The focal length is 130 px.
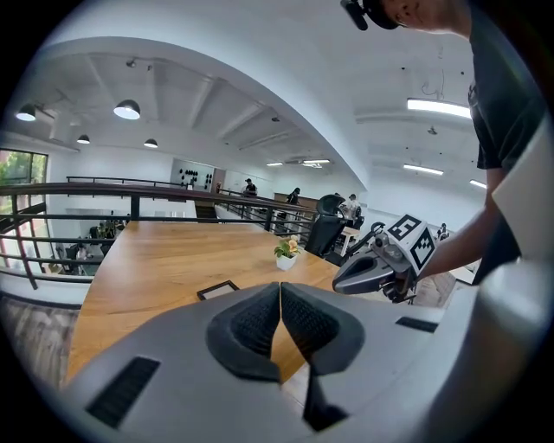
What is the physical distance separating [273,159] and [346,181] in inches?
133.08

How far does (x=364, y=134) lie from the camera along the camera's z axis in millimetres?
2877

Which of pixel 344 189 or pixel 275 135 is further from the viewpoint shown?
pixel 344 189

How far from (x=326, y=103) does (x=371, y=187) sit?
385.7 centimetres

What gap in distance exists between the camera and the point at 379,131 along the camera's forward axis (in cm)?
252.7

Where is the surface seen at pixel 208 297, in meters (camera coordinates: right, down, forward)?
(-0.187, 0.211, 0.299)

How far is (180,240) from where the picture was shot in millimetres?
573

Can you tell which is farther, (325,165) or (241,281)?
(325,165)

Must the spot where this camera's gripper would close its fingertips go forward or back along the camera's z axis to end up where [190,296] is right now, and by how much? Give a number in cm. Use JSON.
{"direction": "forward", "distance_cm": 17.8}

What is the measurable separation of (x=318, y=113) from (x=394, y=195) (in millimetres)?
4272

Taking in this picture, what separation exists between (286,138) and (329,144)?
2.912m

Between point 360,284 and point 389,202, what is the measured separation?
548.9 cm

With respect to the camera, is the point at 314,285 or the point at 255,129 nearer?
the point at 314,285

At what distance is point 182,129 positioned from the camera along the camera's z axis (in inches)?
154.88

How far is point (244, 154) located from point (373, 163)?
556.7cm

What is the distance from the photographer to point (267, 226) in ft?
5.085

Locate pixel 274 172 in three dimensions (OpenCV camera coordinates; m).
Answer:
(-0.119, -2.228, 5.970)

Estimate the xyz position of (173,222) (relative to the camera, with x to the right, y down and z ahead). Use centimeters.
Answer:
(-72.6, 2.3, 77.4)

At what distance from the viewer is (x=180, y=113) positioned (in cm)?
311.0

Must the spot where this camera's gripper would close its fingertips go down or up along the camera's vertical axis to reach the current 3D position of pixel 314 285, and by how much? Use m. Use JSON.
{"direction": "down", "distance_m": 0.210}

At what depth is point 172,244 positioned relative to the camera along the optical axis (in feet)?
1.682

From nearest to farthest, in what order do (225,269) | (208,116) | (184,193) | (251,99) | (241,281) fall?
1. (241,281)
2. (225,269)
3. (184,193)
4. (251,99)
5. (208,116)

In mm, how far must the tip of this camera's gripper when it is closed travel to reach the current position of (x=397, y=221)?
249

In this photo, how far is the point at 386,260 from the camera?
18.8 cm

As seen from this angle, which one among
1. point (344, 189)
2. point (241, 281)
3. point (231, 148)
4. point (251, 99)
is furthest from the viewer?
point (231, 148)

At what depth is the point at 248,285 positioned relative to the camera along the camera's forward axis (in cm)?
40.7

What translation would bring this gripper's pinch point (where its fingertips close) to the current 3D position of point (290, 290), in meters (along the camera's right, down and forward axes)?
(0.002, 0.003, -0.014)
